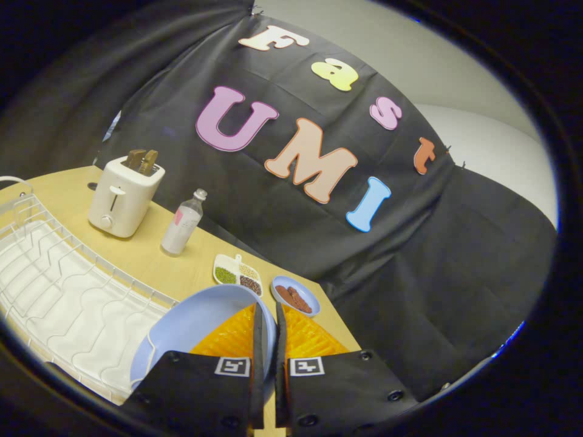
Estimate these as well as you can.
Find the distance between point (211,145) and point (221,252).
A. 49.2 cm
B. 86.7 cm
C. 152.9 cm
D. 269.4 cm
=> A.
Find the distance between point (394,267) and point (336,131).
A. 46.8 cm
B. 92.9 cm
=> B.
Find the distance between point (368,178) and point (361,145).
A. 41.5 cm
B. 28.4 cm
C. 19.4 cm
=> C.
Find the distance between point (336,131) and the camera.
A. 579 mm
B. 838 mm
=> B.
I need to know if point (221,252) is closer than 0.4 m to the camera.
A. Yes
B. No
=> B.
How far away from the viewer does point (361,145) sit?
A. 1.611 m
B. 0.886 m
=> B.
